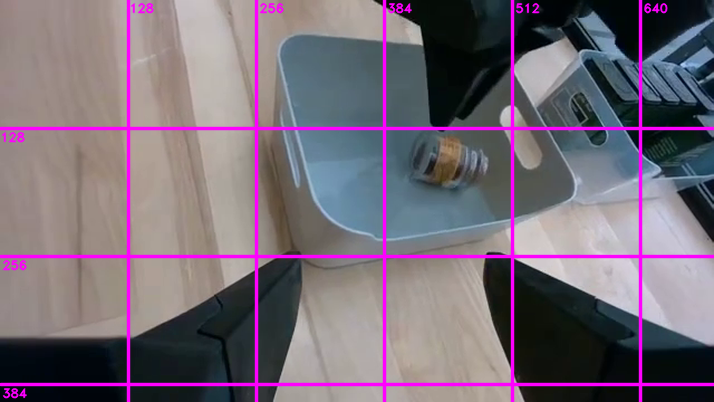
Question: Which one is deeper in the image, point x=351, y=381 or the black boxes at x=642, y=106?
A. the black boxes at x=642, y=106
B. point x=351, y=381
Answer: A

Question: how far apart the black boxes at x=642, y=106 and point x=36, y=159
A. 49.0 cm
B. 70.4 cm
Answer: A

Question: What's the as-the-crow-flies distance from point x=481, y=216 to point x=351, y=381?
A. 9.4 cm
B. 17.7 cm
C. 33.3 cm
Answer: B

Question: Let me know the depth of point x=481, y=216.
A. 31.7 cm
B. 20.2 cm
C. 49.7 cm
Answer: A

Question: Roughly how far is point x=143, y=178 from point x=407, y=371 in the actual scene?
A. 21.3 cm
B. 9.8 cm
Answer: A

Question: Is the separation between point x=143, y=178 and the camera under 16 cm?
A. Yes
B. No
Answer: B

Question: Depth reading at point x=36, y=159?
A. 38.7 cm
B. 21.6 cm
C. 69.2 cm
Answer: B

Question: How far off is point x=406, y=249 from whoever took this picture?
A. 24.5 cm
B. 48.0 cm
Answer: A

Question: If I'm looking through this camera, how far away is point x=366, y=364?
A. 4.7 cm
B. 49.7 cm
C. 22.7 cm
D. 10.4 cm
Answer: C

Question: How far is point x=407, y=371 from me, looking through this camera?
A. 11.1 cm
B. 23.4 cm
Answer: B

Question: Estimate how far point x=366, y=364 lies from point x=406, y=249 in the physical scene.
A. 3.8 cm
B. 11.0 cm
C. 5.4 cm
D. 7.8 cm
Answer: D

